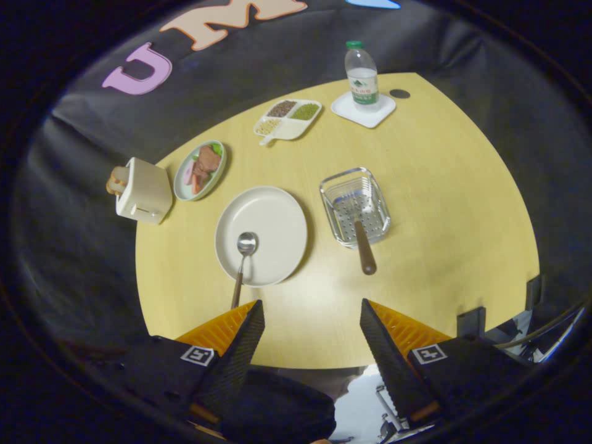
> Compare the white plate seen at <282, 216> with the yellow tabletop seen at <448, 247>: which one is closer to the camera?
The yellow tabletop
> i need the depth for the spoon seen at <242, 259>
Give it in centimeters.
37.5 centimeters
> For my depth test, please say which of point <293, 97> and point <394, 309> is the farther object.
Point <293, 97>
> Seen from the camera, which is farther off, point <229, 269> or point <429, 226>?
Point <229, 269>
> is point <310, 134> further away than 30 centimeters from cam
Yes
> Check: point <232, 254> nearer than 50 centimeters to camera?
Yes
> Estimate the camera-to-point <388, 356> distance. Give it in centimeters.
6.9 centimeters
